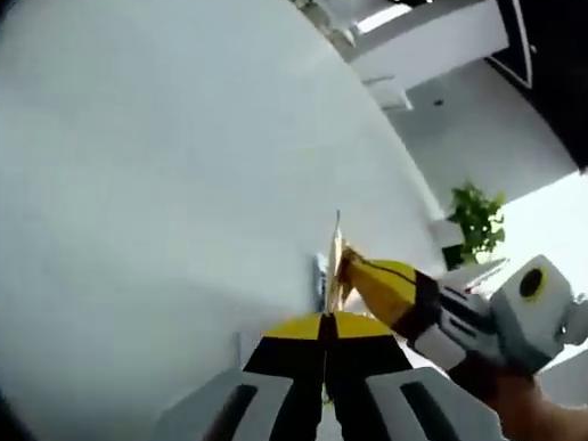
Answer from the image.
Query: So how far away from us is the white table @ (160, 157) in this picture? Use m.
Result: 0.147 m
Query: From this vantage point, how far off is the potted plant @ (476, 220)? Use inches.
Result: 31.3 in
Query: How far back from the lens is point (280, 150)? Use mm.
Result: 261 mm
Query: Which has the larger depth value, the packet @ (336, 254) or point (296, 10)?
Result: point (296, 10)
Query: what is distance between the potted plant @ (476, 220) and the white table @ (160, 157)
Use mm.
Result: 1072 mm
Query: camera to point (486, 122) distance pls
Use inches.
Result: 80.8 in
